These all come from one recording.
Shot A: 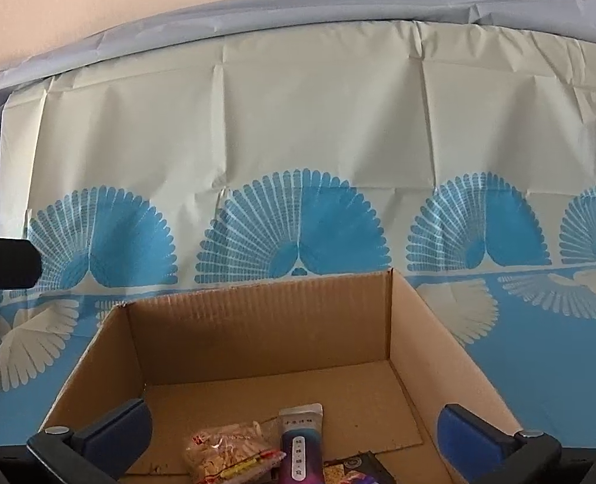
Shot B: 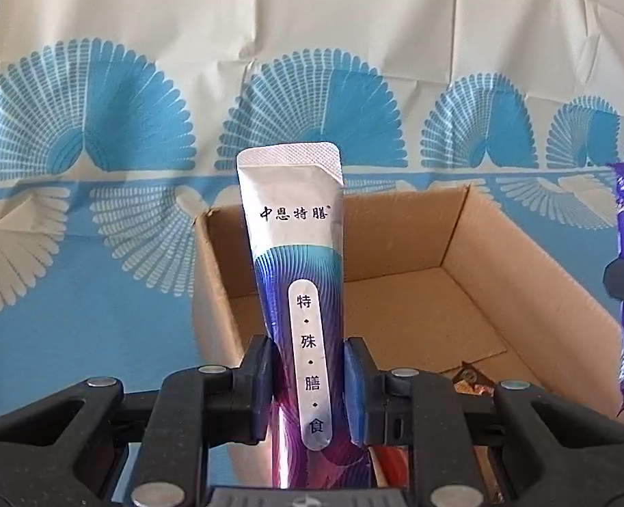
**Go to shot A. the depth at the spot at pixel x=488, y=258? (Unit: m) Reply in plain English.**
Along the camera's viewing axis, the spot at pixel x=488, y=258 is 0.660 m out.

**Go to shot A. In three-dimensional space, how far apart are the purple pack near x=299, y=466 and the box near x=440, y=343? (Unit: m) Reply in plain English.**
The direct distance between the purple pack near x=299, y=466 and the box near x=440, y=343 works out to 0.139 m.

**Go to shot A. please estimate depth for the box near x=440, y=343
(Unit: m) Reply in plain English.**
The box near x=440, y=343 has a depth from the camera of 0.311 m.

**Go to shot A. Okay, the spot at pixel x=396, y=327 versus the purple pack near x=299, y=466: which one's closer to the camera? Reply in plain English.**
The spot at pixel x=396, y=327 and the purple pack near x=299, y=466 differ in depth, and the closer of them is the purple pack near x=299, y=466.

